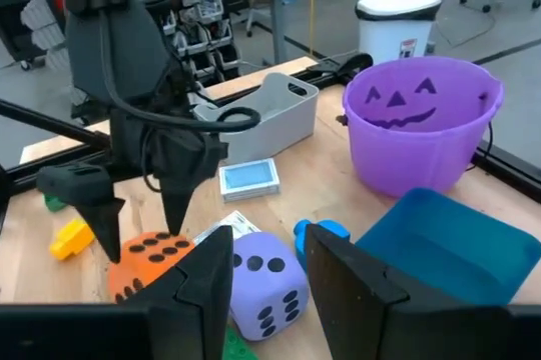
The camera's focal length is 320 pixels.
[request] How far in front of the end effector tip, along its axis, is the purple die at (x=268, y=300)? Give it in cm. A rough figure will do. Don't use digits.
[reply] fourteen centimetres
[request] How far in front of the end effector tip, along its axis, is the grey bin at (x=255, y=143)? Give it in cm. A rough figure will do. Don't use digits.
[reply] forty-two centimetres
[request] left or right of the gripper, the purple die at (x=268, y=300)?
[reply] right
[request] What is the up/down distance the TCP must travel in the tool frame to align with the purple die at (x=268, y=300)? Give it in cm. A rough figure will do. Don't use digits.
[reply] down by fifteen centimetres
